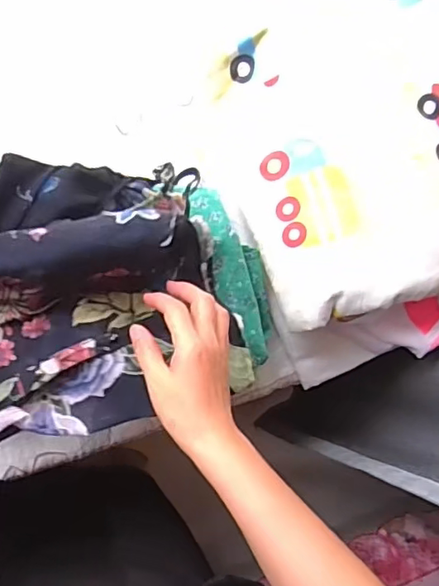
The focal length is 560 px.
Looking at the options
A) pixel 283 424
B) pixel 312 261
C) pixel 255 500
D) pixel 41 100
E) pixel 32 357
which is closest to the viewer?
pixel 255 500

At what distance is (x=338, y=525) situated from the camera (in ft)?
4.418

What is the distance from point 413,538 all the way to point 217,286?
2.554 feet

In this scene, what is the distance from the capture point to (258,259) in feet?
2.027

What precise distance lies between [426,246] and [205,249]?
0.231 meters

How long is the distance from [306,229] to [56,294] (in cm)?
25.7

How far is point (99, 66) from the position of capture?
0.656 m

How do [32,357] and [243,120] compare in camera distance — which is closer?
[32,357]

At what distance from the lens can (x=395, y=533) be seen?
1083mm

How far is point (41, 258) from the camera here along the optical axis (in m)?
0.439

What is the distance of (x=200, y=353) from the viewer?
1.442ft

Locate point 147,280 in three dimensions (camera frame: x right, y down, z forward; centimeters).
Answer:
(-7.0, -1.1, 54.5)

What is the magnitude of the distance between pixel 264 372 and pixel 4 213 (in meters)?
0.351

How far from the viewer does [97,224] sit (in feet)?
1.505

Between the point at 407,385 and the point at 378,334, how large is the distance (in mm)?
164

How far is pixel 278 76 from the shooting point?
23.83 inches

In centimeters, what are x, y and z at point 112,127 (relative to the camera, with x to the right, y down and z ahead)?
(-12.0, -18.4, 64.5)

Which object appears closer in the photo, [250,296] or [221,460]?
[221,460]

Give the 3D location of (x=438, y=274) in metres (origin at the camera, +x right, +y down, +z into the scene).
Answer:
(0.226, -0.019, 0.583)

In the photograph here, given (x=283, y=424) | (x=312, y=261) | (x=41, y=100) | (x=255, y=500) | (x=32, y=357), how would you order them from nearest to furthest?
(x=255, y=500) → (x=32, y=357) → (x=312, y=261) → (x=41, y=100) → (x=283, y=424)

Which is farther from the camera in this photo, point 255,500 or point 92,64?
point 92,64

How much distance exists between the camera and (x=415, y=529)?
1.080 m

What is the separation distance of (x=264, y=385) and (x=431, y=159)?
12.45 inches
